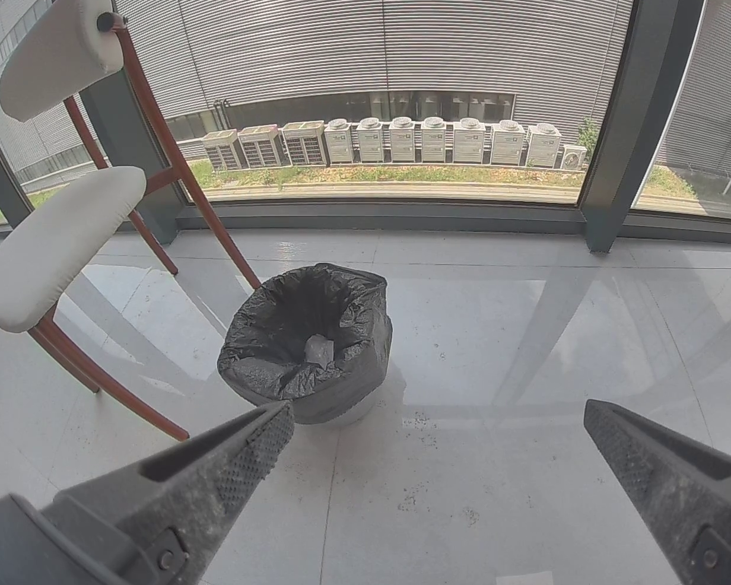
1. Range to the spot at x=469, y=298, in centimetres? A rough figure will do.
About 74 centimetres from the camera.
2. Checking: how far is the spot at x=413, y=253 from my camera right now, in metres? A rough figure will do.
Depth: 0.87 metres.
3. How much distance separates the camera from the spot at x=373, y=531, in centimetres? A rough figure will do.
I'd estimate 48 centimetres.
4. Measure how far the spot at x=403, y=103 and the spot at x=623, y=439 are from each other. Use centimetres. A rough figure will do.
Estimated: 85 centimetres.
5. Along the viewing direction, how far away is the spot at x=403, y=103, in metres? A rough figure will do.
Looks like 0.72 metres.
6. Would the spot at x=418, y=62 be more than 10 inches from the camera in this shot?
yes
